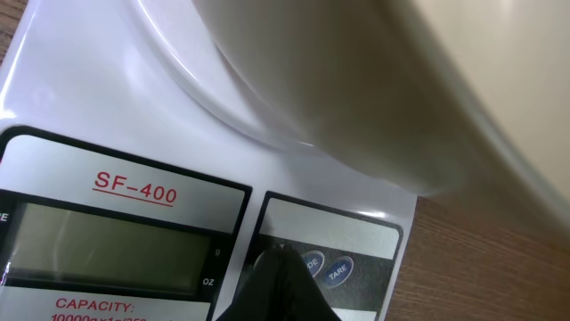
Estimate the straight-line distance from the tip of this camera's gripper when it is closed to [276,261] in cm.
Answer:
1.4

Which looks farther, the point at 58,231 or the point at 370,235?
the point at 370,235

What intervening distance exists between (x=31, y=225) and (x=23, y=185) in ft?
0.035

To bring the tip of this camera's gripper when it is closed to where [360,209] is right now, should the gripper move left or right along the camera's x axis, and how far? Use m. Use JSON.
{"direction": "right", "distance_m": 0.031}

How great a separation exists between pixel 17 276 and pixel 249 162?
0.070 metres

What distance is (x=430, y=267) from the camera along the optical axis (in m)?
0.168

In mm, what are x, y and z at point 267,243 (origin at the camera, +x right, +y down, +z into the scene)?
(-7, 30, 103)

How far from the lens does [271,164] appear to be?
0.333ft

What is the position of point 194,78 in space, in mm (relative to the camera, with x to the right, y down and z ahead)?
(-28, -25, 88)

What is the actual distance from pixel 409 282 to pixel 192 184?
0.134 meters

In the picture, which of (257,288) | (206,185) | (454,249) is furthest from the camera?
(454,249)

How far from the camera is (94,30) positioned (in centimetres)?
8.0

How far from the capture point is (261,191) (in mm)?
101

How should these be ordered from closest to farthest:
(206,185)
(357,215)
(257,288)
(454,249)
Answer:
(257,288) → (206,185) → (357,215) → (454,249)

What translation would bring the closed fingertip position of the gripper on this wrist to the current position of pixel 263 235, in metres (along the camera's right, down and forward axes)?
(-0.007, -0.007, 0.007)

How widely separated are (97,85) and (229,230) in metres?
0.059

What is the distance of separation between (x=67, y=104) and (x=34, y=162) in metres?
0.017

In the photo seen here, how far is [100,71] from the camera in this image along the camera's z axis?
8.1cm

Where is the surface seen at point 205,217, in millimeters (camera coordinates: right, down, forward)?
(-26, 18, 94)

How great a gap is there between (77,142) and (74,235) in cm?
2.6

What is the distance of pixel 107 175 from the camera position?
0.082 metres

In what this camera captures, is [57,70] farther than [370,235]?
No

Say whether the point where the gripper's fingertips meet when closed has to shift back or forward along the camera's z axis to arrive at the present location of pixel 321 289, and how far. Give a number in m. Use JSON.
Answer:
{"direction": "forward", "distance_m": 0.019}

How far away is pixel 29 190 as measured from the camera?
0.248ft

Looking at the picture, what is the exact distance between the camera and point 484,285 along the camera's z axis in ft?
0.618

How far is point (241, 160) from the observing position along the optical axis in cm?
9.7

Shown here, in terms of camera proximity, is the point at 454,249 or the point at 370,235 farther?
the point at 454,249
